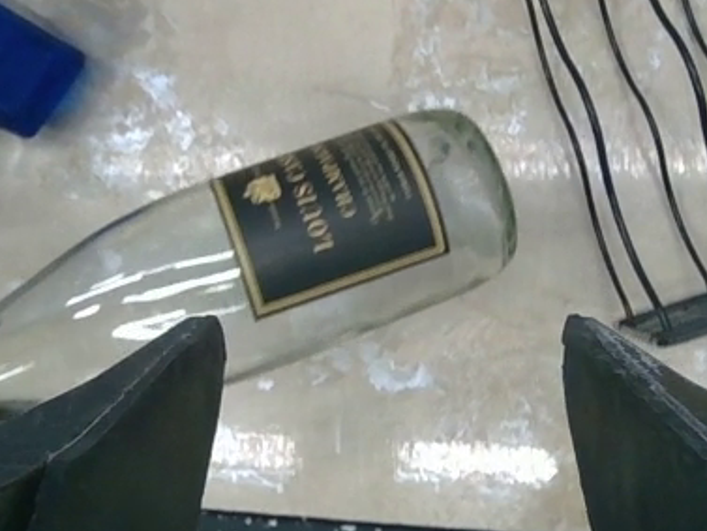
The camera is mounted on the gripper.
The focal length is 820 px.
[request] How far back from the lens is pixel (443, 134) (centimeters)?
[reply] The depth is 32.5 centimetres.
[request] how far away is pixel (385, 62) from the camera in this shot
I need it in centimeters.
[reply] Looks like 44.6 centimetres.
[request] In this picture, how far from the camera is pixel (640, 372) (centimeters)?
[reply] 10.7 centimetres, roughly.
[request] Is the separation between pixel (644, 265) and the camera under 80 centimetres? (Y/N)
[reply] Y
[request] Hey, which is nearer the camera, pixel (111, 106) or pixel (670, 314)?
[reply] Pixel (670, 314) is closer to the camera.
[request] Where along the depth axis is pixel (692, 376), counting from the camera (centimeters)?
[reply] Approximately 41.5 centimetres.
